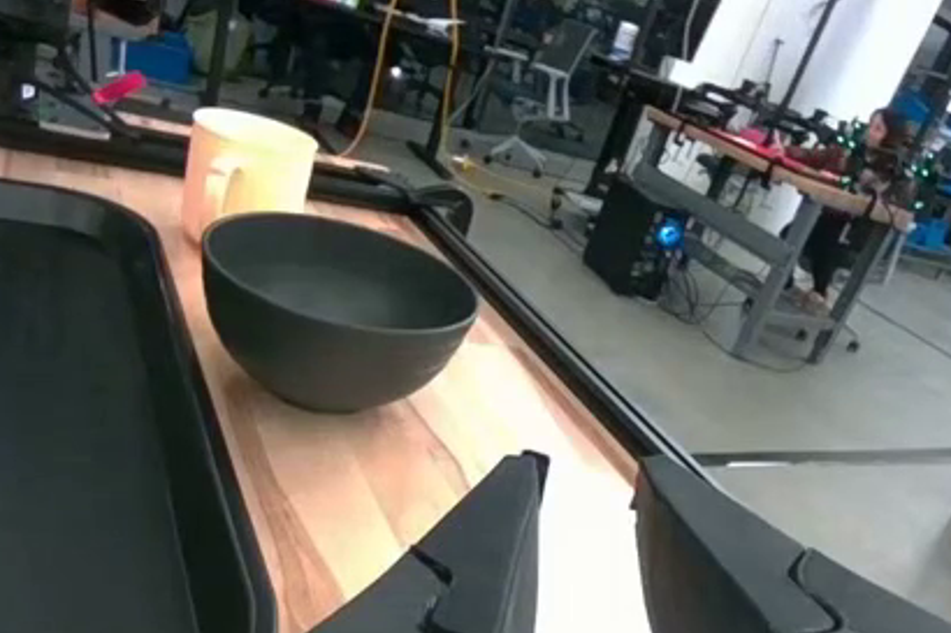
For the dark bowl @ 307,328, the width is 125 mm.
